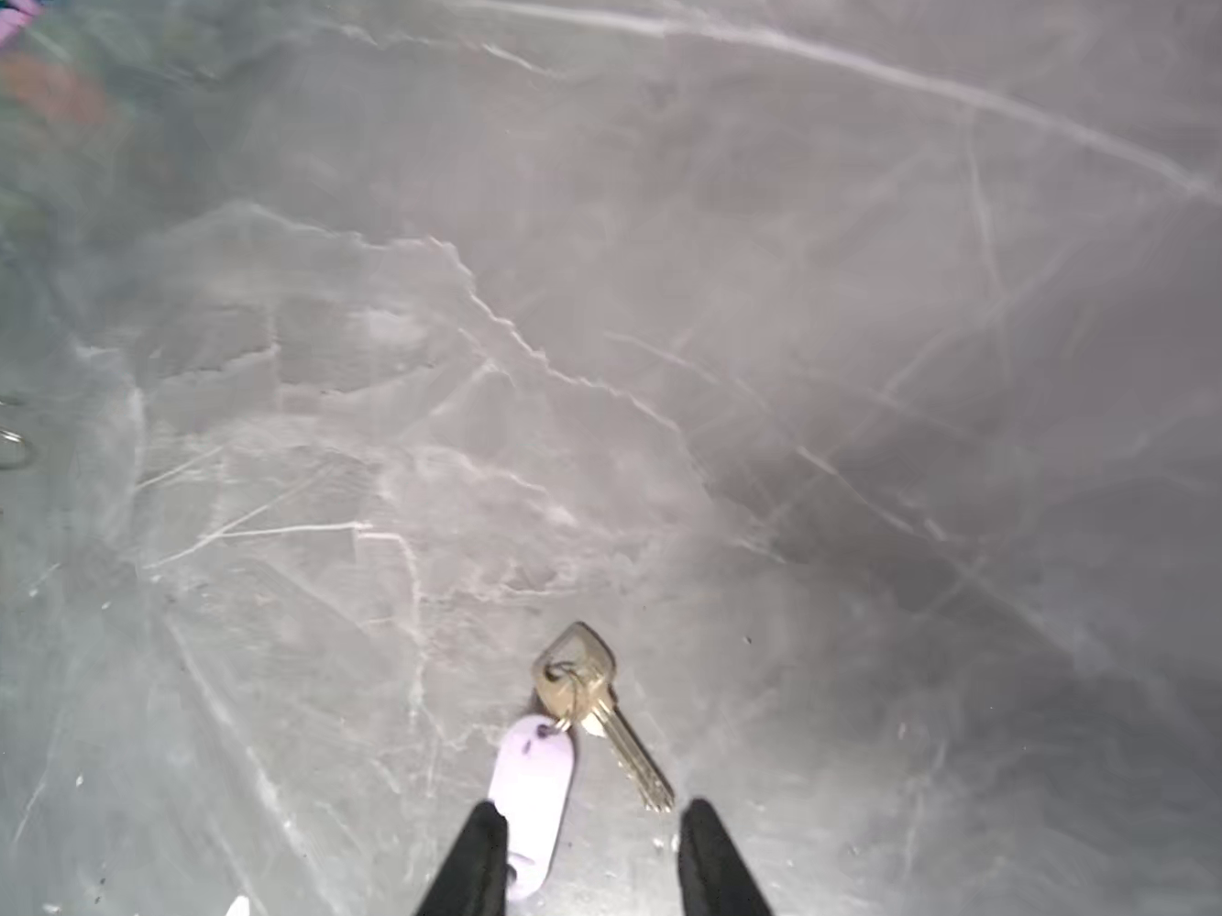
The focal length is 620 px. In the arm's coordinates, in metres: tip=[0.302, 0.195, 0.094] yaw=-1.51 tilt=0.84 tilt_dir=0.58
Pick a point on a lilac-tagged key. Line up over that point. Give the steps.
Lilac-tagged key: pixel (536, 755)
Going straight down, the gripper lands at: (725, 749)
Error right in the image ≈ -0.055 m
Error up in the image ≈ -0.005 m
Image right, in the arm's axes = (cos(yaw), sin(yaw)) = (cos(-1.51), sin(-1.51)) = (0.061, -0.998)
Image up, in the arm's axes = (-sin(yaw), cos(yaw)) = (0.998, 0.061)
Move = error right × image right + error up × image up = -0.055 × (0.061, -0.998) + (-0.005) × (0.998, 0.061) = (-0.008, 0.055) m
Goal = tip + move = (0.302, 0.195) + (-0.008, 0.055) = (0.294, 0.250) m
Length of the move = √((-0.008)² + 0.055²) = 0.056 m
Lined up to begin with (within 0.02 m)? 0.056 ≥ 0.02, so no
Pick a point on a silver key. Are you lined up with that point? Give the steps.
Silver key: pixel (573, 670)
Going straight down, the gripper lands at: (725, 749)
Error right in the image ≈ -0.044 m
Error up in the image ≈ 0.018 m
Image right, in the arm's axes = (cos(yaw), sin(yaw)) = (cos(-1.51), sin(-1.51)) = (0.061, -0.998)
Image up, in the arm's axes = (-sin(yaw), cos(yaw)) = (0.998, 0.061)
Move = error right × image right + error up × image up = -0.044 × (0.061, -0.998) + 0.018 × (0.998, 0.061) = (0.015, 0.045) m
Goal = tip + move = (0.302, 0.195) + (0.015, 0.045) = (0.317, 0.240) m
Length of the move = √(0.015² + 0.045²) = 0.047 m
Lined up (within 0.02 m)? 0.047 ≥ 0.02, so no
